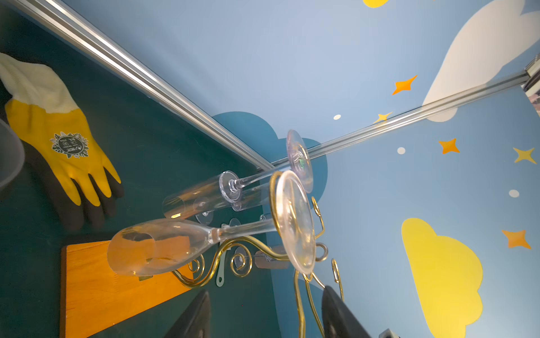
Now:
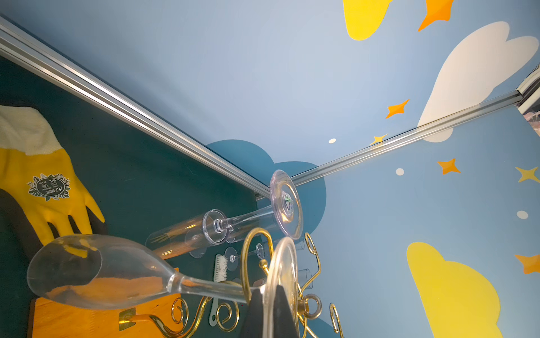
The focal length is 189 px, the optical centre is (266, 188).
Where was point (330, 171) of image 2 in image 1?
[333, 149]
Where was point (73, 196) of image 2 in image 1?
[91, 156]
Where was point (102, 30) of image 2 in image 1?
out of view
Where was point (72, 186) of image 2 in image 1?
[90, 146]
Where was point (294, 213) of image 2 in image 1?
[306, 171]
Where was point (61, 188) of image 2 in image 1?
[80, 146]
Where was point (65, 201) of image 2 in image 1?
[85, 160]
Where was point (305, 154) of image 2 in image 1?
[309, 130]
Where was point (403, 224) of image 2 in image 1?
[400, 201]
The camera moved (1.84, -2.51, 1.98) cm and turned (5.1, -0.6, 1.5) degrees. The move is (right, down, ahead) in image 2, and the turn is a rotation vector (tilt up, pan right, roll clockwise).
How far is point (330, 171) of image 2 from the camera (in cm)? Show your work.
Same point in image 1: (333, 149)
Lens distortion: small
With the camera's turn undone = (333, 149) rotated by (-5.1, 0.6, -1.5) degrees = (333, 164)
Shift in y = 164 − 171 = -7 px, too small to triangulate
Estimated depth ≈ 80.3 cm
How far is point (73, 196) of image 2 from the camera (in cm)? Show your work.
Same point in image 1: (91, 156)
Lens distortion: small
With the camera's turn undone = (91, 156) rotated by (-5.1, 0.6, -1.5) degrees = (96, 178)
Shift in x = 96 − 73 = 23 px
Pixels from centre = 96 − 266 = -170 px
Depth = (focal length × move right − pixels from centre × move ahead) / shift = (189 × 1.84 − (-170) × 1.98) / 23 = (347.76 − (-336.6)) / 23 = 684.36 / 23 = 29.8 cm
